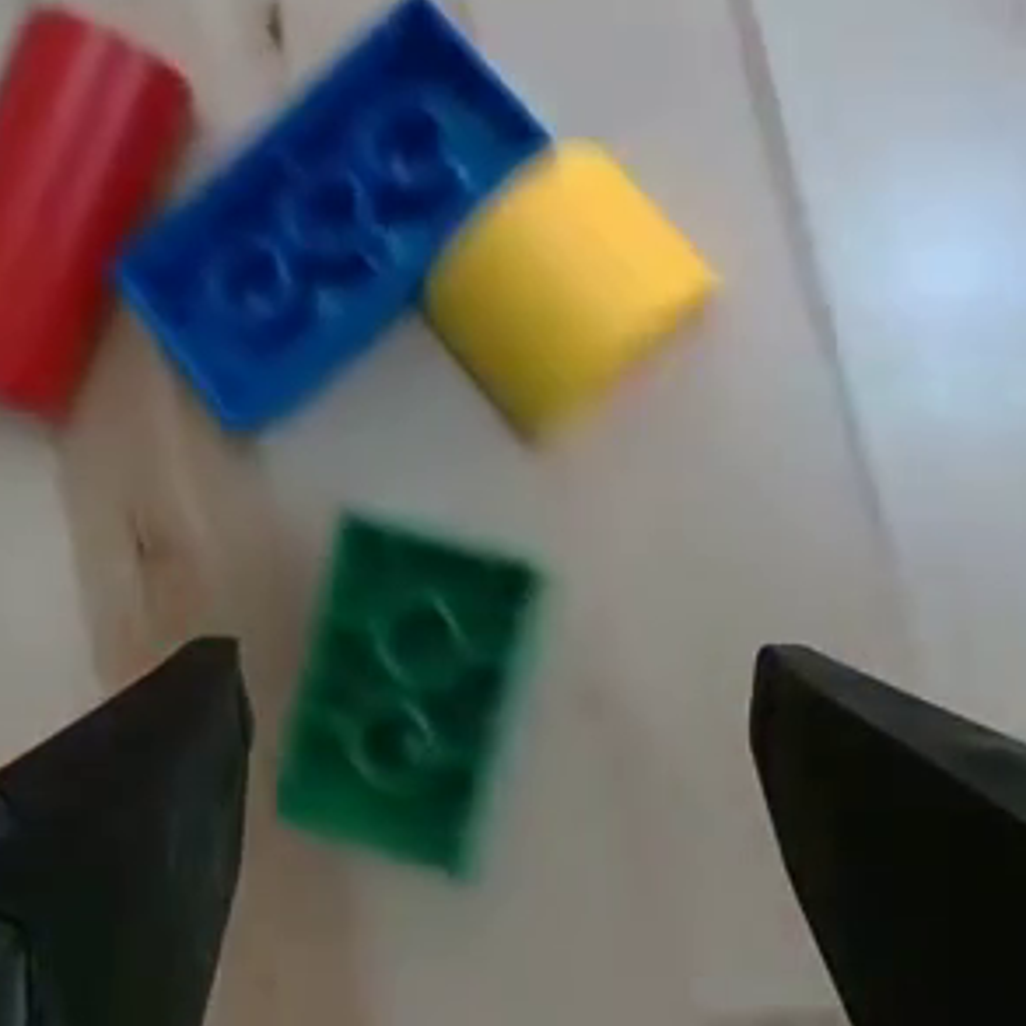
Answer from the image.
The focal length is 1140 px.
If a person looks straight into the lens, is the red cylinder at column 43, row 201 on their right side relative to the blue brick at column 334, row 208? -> yes
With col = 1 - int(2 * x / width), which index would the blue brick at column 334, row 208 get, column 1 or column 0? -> column 1
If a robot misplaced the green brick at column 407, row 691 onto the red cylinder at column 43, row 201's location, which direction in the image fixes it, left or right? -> right
